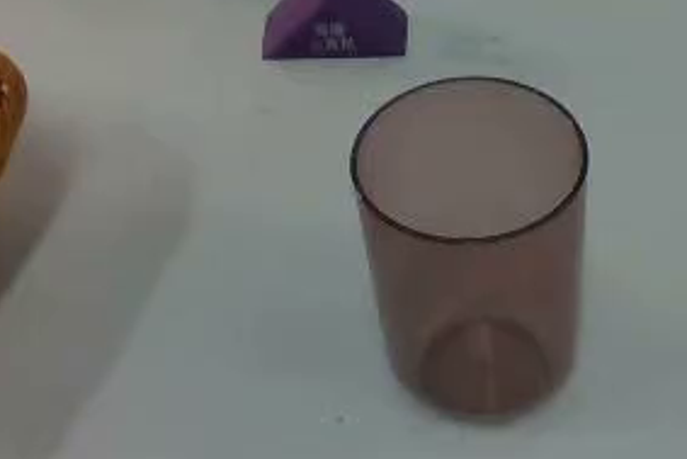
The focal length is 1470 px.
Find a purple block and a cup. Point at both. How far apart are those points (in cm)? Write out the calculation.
Purple block: pixel (336, 15), depth ≈ 59.2 cm
Cup: pixel (464, 166), depth ≈ 46.7 cm
Gap in the image plane ≈ 9.3 cm
Depth gap = 59.2 − 46.7 = 12.5 cm
Straight-line distance = √(gap in the image plane² + depth gap²) = √(9.3² + 12.5²) = 15.6 cm
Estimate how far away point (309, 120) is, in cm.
58.2
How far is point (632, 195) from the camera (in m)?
0.56
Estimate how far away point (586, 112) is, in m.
0.59
